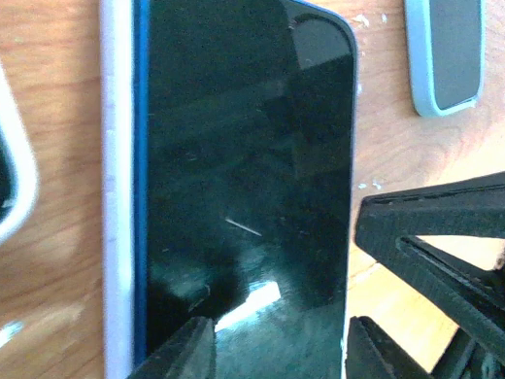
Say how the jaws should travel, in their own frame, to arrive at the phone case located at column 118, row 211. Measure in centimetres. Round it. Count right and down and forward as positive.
[-4, -3, 1]
